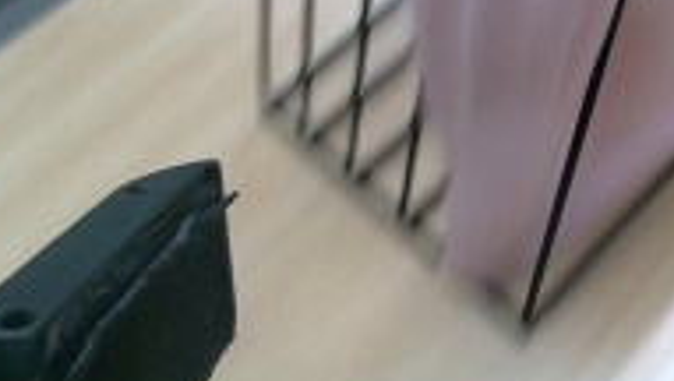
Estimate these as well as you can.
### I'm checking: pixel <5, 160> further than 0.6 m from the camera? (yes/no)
no

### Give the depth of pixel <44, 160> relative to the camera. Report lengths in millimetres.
374 mm

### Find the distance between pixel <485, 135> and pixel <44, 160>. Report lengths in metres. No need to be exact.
0.24 m

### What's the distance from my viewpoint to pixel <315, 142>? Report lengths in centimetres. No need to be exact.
33 cm

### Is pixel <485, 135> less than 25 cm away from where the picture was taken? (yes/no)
yes

